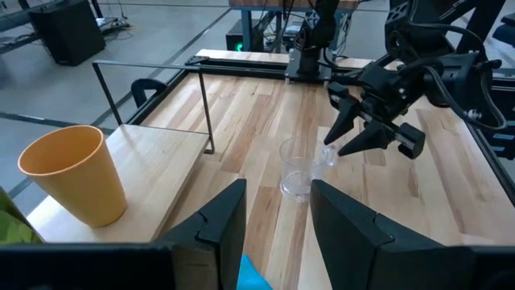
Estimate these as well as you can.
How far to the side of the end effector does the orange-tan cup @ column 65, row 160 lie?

25.6cm to the left

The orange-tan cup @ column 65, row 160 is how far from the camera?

32.7cm

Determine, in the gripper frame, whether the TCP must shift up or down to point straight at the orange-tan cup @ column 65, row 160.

down

